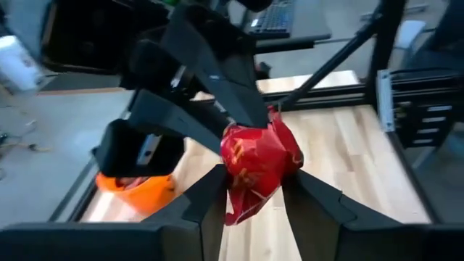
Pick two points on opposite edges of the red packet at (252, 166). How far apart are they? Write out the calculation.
Real span: about 3.6 cm
Edge pixels: (233, 125), (268, 199)
Span in pixels = sqrt((268 - 233)^2 + (199 - 125)^2) = 82 px
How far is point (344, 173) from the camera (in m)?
0.507
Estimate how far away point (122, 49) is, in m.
0.151
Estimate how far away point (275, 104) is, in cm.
68.1
